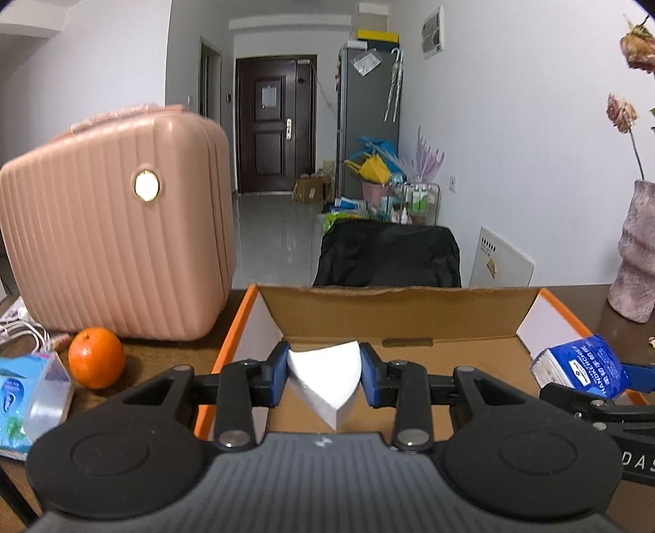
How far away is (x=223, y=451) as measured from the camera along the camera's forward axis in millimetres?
55

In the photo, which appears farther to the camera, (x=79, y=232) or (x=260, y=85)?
(x=260, y=85)

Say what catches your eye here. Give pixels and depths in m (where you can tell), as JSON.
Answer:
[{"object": "white foam-like wedge", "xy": [328, 379], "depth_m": 0.125}, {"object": "open cardboard box", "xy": [409, 311], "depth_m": 0.309}, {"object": "pink case", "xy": [119, 230], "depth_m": 0.235}, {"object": "light-blue tissue pack", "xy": [28, 402]}, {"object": "desk", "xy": [164, 352], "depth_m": 0.295}, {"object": "blue handkerchief pack", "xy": [582, 367]}]

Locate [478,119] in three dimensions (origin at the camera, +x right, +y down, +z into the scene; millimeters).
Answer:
(761, -767, 1241)

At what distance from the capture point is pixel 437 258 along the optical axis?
41.70 inches

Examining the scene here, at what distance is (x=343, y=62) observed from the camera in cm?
226.4

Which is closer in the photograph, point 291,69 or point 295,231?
point 295,231

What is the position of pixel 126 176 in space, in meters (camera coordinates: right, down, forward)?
(-0.172, -0.084, 0.216)

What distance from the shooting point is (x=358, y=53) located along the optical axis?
221.9cm

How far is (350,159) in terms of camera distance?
2.471 meters

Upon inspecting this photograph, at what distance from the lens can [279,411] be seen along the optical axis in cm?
24.0

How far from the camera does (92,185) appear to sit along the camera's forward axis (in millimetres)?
213

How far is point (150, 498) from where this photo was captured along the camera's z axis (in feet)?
0.117

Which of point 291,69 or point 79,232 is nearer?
point 79,232

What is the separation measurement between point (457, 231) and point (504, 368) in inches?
57.37

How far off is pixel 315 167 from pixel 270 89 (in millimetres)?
1383

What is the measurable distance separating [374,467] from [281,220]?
3.407 metres

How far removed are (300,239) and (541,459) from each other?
286.3cm
